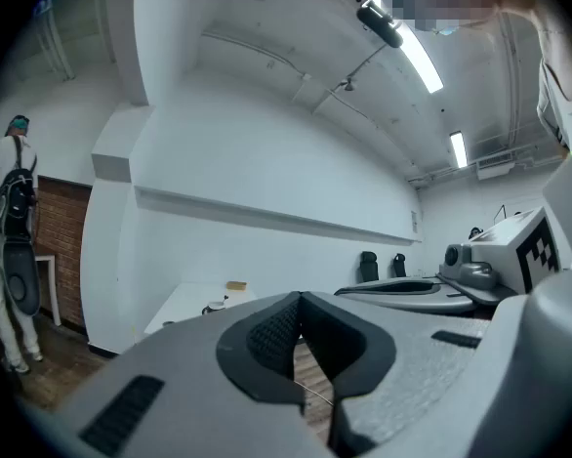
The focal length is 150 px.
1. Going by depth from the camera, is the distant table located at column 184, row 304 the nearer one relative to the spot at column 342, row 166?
yes
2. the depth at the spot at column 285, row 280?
Estimated at 5.1 ft.
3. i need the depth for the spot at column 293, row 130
I'd estimate 5.4 ft.
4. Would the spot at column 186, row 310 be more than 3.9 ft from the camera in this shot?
no
